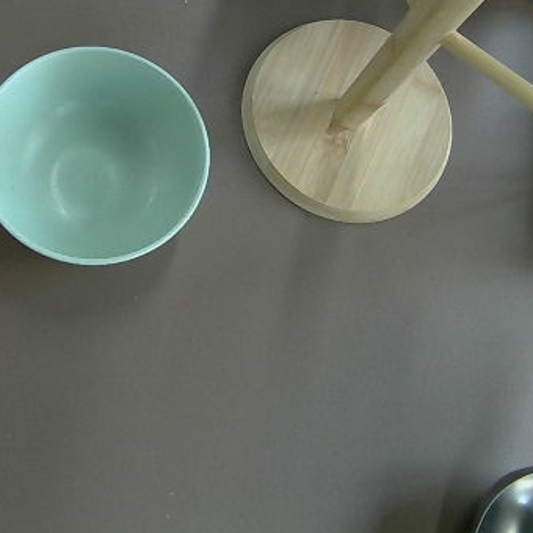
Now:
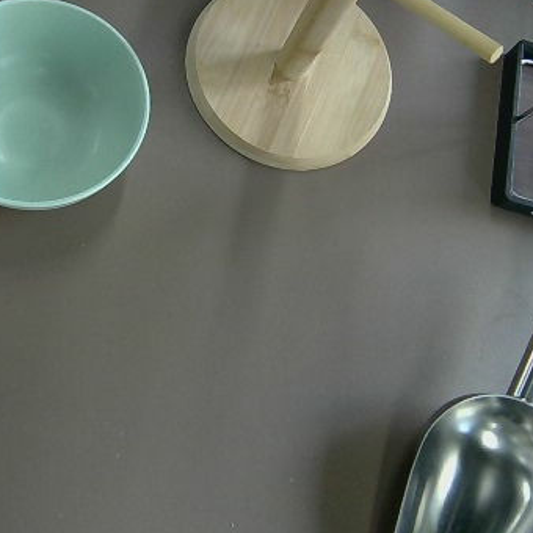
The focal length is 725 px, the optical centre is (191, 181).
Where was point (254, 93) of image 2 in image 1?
[312, 142]
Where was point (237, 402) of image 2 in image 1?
[289, 464]
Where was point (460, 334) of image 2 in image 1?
[518, 398]
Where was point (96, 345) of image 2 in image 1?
[147, 401]
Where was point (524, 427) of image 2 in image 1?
out of view
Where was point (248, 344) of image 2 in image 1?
[301, 403]
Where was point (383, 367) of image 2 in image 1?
[439, 431]
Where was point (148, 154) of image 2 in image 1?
[202, 203]
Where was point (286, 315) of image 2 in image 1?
[340, 375]
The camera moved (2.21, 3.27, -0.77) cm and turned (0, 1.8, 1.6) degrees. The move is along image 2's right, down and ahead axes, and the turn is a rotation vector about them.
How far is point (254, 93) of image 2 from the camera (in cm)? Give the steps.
In image 1: (312, 142)
Lens distortion: small
Without the rotation = (312, 142) rotated by (0, -1.8, -1.6) degrees = (288, 139)
Disparity in y = 139 - 93 = 46 px
Pixels from centre = 139 - 181 = -42 px
Depth = (focal length × move down - pixels from centre × move ahead) / disparity = (725 × 3.27 - (-42) × (-0.77)) / 46 = (2370.75 - 32.34) / 46 = 2338.41 / 46 = 50.8 cm
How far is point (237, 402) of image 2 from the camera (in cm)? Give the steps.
In image 1: (289, 464)
Lens distortion: small
Without the rotation = (289, 464) rotated by (0, -1.8, -1.6) degrees = (274, 460)
Disparity in y = 460 - 402 = 58 px
Pixels from centre = 460 - 181 = 279 px
Depth = (focal length × move down - pixels from centre × move ahead) / disparity = (725 × 3.27 - 279 × (-0.77)) / 58 = (2370.75 - (-214.83)) / 58 = 2585.58 / 58 = 44.6 cm
